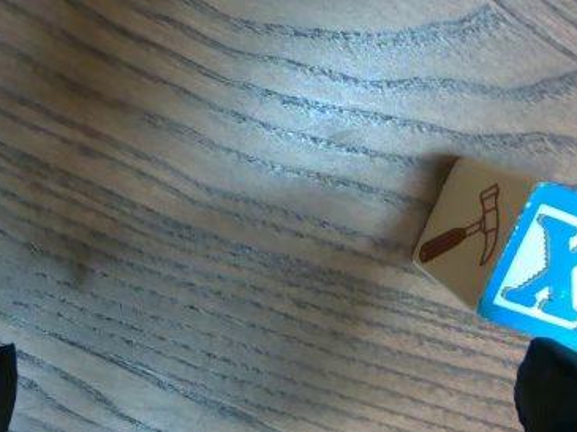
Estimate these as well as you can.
> Is the wooden cube located at (x=527, y=247) on the gripper's right or left side? Reply in plain English.
right
> the move, not forward, that aims the claw at the hammer in cm? Reply in plain English.
Translate 4.8 cm to the right and 0.5 cm up.
> How far does the hammer lie from the point of view of this shot in cm? Reply in plain English.
It's about 12.4 cm away.
> Is the gripper going to be short of the wooden cube located at (x=527, y=247) even after moving 3 cm in the direction it points? (yes/no)
No
